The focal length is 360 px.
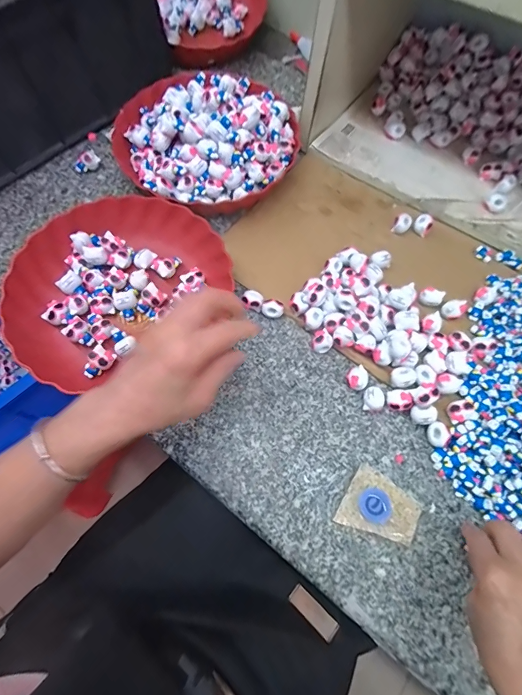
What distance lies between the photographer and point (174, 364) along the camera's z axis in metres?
0.263

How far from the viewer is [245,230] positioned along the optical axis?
0.484 meters

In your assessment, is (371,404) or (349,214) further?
(349,214)

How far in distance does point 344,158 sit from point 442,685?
0.602 m

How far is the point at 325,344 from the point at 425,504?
19.2 centimetres

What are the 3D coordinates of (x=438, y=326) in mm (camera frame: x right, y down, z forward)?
(201, -24, 411)

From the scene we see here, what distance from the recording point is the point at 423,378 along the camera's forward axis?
0.391 m

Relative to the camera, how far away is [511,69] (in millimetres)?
530

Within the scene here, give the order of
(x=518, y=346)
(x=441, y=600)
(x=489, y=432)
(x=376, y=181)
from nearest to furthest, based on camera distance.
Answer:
(x=441, y=600), (x=489, y=432), (x=518, y=346), (x=376, y=181)

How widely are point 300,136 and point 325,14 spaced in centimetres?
13.2

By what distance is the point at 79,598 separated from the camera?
1.296 feet

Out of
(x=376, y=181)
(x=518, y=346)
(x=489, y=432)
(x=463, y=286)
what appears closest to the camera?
(x=489, y=432)

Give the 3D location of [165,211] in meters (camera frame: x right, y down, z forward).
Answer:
(-0.117, -0.168, 0.446)

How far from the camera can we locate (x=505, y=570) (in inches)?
10.71

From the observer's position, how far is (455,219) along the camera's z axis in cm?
47.7

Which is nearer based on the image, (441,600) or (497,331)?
(441,600)

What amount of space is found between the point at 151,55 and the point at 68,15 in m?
0.136

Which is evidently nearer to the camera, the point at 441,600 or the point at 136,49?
the point at 441,600

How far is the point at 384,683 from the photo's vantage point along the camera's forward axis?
0.915m

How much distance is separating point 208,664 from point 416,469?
264 mm

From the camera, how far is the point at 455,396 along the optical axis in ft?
1.299

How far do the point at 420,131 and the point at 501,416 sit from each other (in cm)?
42.4

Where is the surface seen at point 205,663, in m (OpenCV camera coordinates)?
(-0.048, 0.274, 0.314)
